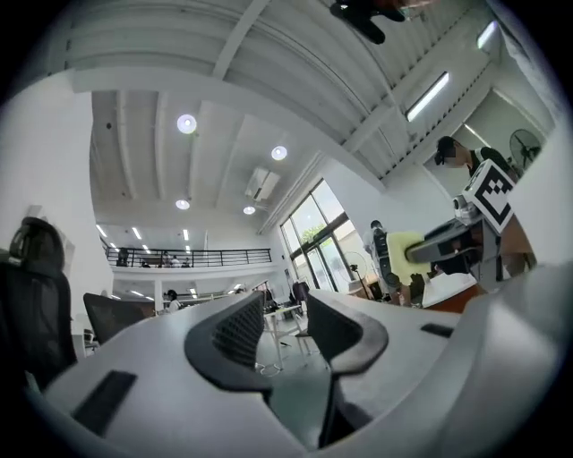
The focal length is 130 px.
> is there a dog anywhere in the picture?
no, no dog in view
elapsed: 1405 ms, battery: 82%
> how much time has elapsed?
1405 ms
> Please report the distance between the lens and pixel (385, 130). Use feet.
~5.6 ft
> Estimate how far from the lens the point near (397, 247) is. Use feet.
~0.6 ft
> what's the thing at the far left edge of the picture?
it's a black office chair.
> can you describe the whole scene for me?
it's a fisheye view of a big, bright indoor space with white walls, a high ceiling with lights, and a railed upper level at the back. dark gripper fingers stick out in the foreground, with office chairs on the left and tall windows further back. on the right there's a person in a dark cap near a black-and-white square marker.
